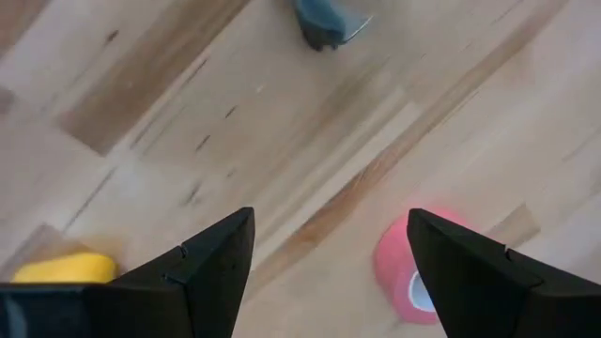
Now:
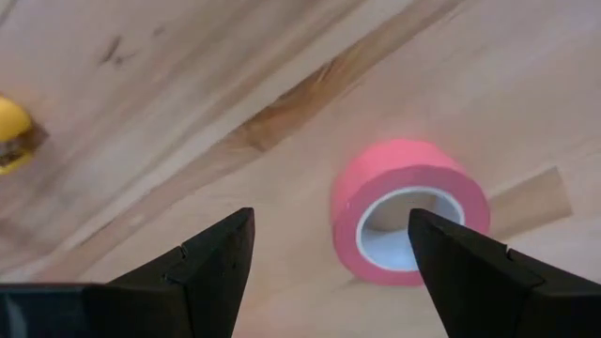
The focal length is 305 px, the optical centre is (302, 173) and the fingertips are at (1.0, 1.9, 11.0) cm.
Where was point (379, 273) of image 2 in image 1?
[424, 316]
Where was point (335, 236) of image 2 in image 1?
[390, 295]
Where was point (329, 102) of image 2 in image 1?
[365, 195]
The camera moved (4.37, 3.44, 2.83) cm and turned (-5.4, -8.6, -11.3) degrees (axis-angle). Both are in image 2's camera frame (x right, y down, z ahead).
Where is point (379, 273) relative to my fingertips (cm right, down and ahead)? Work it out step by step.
Match in image 1: (424, 316)
Lens distortion: small
Corrected for the turn = (424, 316) rotated by (5.4, 8.6, 11.3) degrees = (444, 316)
Parallax in x = 444 - 379 = 65 px
Pixels from centre = 444 - 302 = 142 px
Depth = (focal length * move right - pixels from centre * move ahead) / parallax = (305 * 4.37 - 142 * 2.83) / 65 = (1332.85 - 401.86) / 65 = 930.99 / 65 = 14.3 cm
Right of the camera = (x - centre x) * depth / focal length = (379 - 302) * 14.3 / 305 = 3.6 cm
Down from the camera = (y - centre y) * depth / focal length = (273 - 173) * 14.3 / 305 = 4.7 cm
Offset = (right, down, depth) - fingertips = (3.6, 4.7, 14.3) - (1.0, 1.9, 11.0) = (2.6, 2.8, 3.3) cm
Would the fingertips close on that exact spot? no
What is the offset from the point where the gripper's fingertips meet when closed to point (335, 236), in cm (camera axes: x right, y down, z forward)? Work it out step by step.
Match in image 1: (390, 295)
Lens distortion: small
Corrected for the turn = (390, 295) rotated by (5.4, 8.6, 11.3) degrees = (414, 287)
Parallax in x = 414 - 335 = 79 px
Pixels from centre = 414 - 302 = 112 px
Depth = (focal length * move right - pixels from centre * move ahead) / parallax = (305 * 4.37 - 112 * 2.83) / 79 = (1332.85 - 316.96) / 79 = 1015.89 / 79 = 12.9 cm
Right of the camera = (x - centre x) * depth / focal length = (335 - 302) * 12.9 / 305 = 1.4 cm
Down from the camera = (y - centre y) * depth / focal length = (236 - 173) * 12.9 / 305 = 2.7 cm
Offset = (right, down, depth) - fingertips = (1.4, 2.7, 12.9) - (1.0, 1.9, 11.0) = (0.4, 0.8, 1.9) cm
Would the fingertips close on that exact spot? maybe
